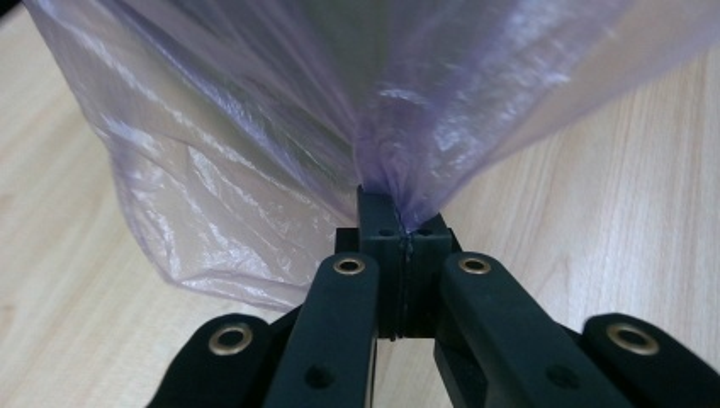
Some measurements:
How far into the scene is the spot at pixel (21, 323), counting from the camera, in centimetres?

Approximately 17.3 centimetres.

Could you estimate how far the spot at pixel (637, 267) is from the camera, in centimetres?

Approximately 14.0 centimetres.

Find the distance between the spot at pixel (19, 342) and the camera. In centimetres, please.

Approximately 16.8 centimetres.

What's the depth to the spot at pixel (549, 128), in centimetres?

Approximately 17.3 centimetres.

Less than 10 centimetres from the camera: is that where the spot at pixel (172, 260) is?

No.

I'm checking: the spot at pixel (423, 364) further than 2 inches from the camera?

Yes.

